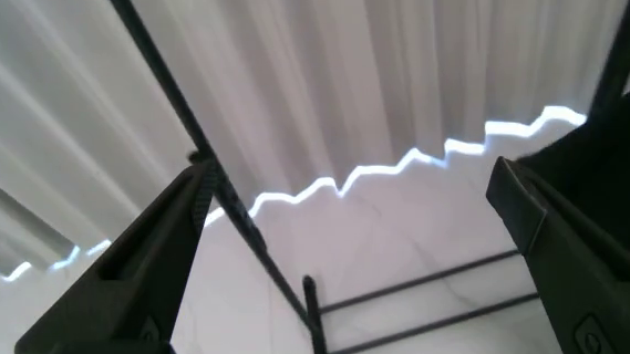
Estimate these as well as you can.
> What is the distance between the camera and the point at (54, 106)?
about 106.3 centimetres
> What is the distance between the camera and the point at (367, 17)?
about 105.0 centimetres
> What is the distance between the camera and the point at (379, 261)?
about 116.7 centimetres
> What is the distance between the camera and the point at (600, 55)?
about 124.5 centimetres
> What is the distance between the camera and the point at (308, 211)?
about 137.5 centimetres
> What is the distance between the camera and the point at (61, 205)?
about 129.7 centimetres
